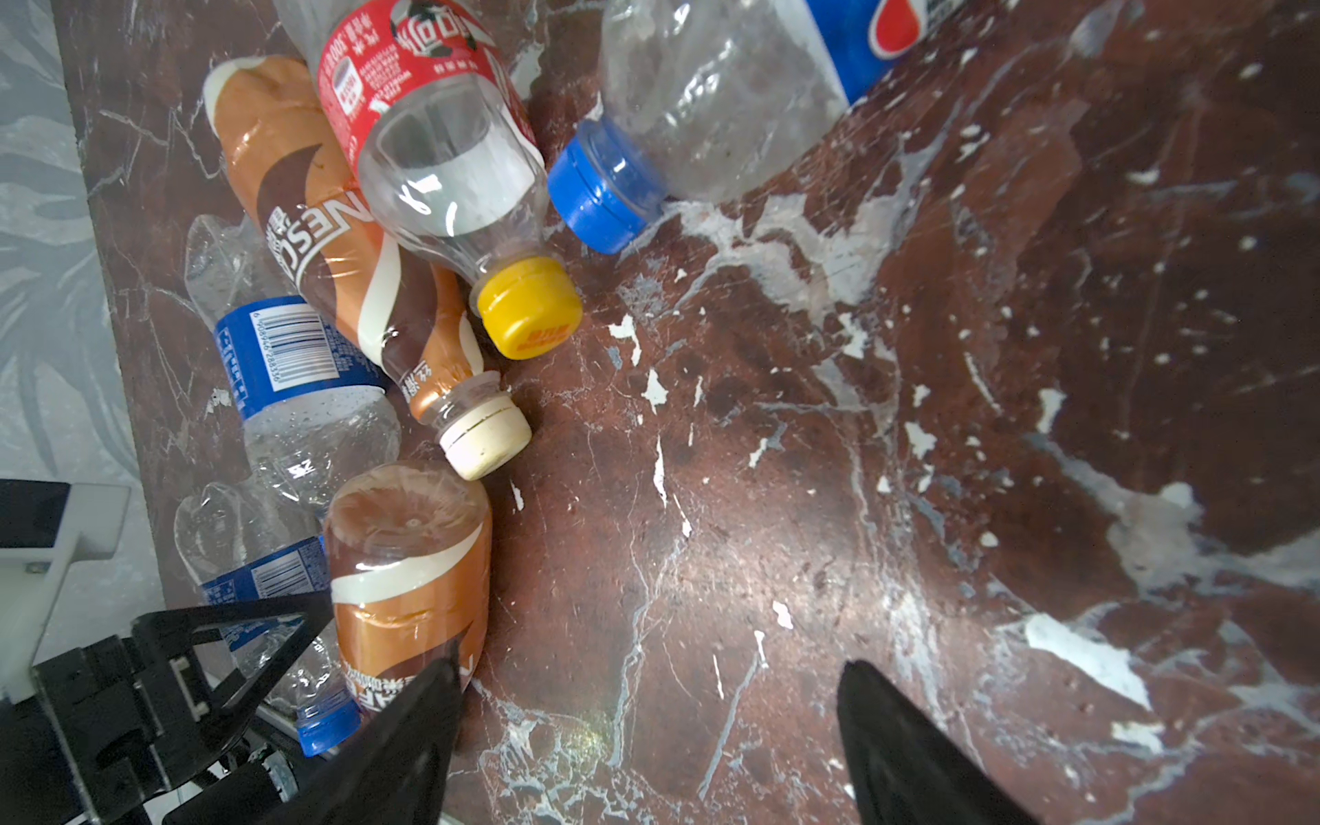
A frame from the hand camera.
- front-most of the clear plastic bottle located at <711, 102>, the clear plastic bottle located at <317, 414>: the clear plastic bottle located at <711, 102>
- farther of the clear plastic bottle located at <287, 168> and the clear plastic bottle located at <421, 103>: the clear plastic bottle located at <287, 168>
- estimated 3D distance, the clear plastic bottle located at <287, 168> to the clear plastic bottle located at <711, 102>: 6 inches
